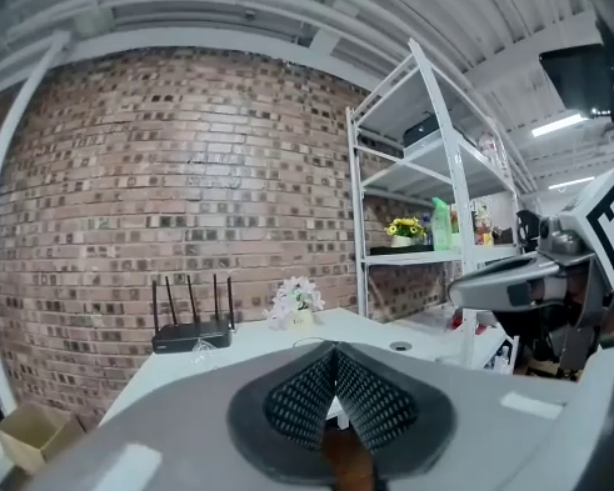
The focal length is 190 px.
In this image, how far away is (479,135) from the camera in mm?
865

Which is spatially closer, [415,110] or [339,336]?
[339,336]

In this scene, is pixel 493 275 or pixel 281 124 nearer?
pixel 493 275

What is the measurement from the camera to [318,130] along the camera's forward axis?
3.313 ft

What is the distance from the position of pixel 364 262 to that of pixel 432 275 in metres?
0.731

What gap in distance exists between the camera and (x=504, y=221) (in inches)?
38.32

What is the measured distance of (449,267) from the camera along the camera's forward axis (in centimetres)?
129.4

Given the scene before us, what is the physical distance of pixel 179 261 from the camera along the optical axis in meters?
0.726

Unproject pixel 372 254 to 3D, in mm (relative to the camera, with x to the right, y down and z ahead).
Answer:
(340, 46, 946)

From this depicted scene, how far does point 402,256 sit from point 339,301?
417 millimetres

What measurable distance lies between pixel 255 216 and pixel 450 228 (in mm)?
833

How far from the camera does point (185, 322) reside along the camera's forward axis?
708 millimetres

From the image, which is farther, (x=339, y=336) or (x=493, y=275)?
(x=339, y=336)

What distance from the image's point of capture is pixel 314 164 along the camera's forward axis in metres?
0.983

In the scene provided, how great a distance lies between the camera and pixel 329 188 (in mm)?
1002

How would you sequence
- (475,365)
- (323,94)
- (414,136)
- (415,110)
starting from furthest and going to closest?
(323,94), (415,110), (414,136), (475,365)

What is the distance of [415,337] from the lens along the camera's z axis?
487mm

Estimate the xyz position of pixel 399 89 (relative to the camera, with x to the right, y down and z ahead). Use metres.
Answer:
(0.437, -0.791, 0.711)

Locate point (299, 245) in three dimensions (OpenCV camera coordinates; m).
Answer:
(-0.037, 0.000, 0.916)

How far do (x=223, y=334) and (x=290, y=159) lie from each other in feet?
2.771

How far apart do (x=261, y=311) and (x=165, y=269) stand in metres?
0.452

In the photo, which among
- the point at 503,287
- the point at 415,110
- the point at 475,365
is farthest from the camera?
the point at 415,110

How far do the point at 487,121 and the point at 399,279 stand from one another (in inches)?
46.41
